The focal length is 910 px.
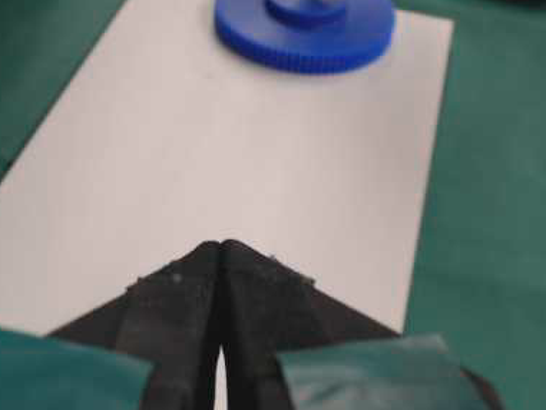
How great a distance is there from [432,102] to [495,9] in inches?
5.36

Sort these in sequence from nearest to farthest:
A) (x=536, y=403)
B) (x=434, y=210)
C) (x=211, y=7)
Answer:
(x=536, y=403), (x=434, y=210), (x=211, y=7)

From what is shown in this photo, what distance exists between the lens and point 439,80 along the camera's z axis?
0.58 meters

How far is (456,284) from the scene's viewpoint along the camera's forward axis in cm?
44.3

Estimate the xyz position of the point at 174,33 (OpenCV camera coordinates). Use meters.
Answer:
(-0.063, -0.110, 0.585)

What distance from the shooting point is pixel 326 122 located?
0.53 meters

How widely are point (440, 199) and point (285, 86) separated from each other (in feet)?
0.40

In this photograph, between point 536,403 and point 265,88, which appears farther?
point 265,88

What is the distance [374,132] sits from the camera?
52.7 centimetres

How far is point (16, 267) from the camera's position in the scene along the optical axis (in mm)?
416

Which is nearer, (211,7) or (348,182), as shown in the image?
(348,182)

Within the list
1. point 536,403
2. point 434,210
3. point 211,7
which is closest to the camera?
point 536,403

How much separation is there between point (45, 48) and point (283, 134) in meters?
0.16

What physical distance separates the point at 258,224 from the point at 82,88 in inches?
5.87

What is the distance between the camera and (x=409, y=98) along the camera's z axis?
557mm

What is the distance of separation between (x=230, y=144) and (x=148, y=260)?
0.10 metres

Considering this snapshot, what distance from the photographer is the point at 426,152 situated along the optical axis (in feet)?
1.70

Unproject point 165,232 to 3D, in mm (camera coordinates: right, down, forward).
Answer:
(-53, 14, 445)

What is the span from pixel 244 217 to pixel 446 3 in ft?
0.91

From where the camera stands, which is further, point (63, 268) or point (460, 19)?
point (460, 19)

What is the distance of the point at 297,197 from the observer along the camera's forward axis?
1.564 ft

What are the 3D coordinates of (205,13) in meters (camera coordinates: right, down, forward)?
(-0.045, -0.127, 0.607)

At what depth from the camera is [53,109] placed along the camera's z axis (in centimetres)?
51.1
